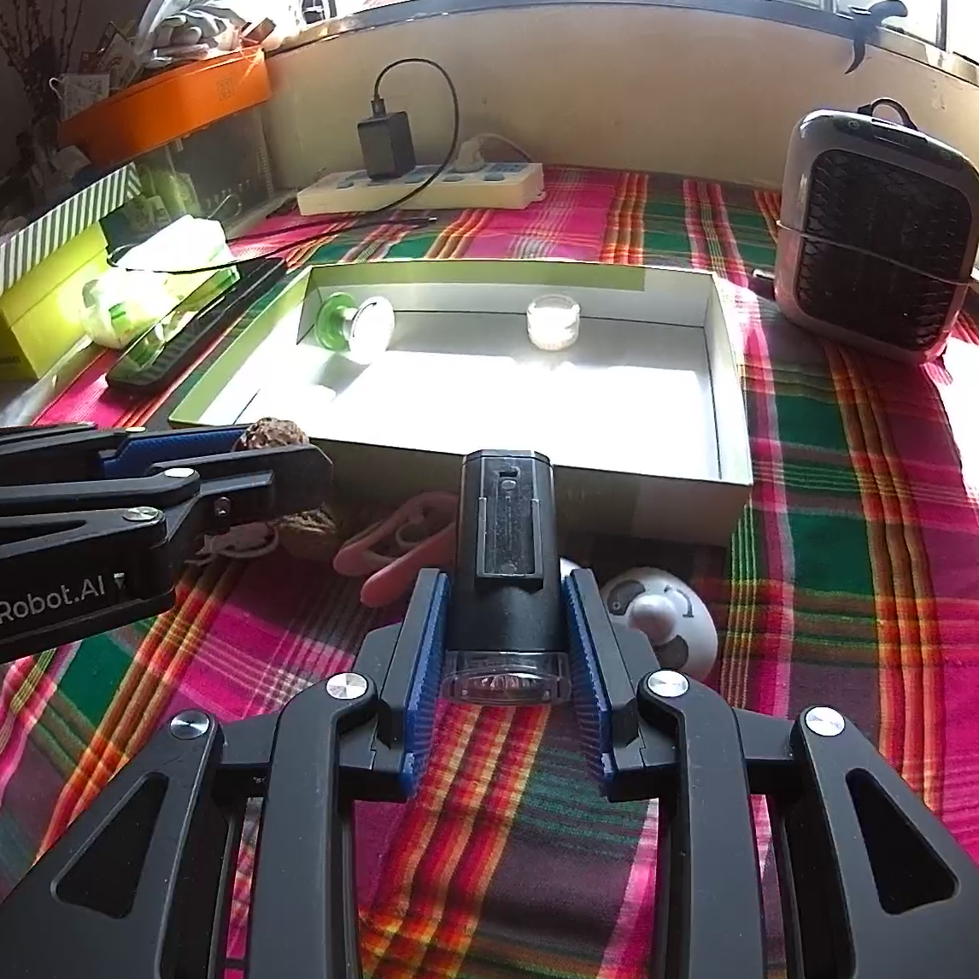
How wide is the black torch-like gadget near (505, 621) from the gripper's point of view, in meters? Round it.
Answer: 0.02 m
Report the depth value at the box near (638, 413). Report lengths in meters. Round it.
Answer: 0.23 m
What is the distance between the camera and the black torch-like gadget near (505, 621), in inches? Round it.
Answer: 4 in
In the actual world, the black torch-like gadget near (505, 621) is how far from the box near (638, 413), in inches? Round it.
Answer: 6 in
